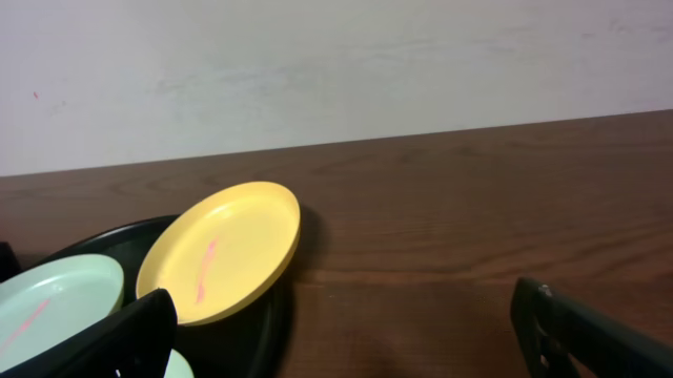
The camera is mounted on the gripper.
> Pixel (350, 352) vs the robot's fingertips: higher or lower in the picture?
Pixel (350, 352) is lower in the picture.
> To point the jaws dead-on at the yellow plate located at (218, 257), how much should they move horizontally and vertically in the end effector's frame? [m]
The sideways and vertical offset from the gripper's axis to the yellow plate located at (218, 257) is 0.125 m left and 0.149 m down.
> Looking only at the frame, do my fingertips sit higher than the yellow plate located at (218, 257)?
No.
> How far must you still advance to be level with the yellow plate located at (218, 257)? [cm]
The yellow plate located at (218, 257) is 22.9 cm ahead.
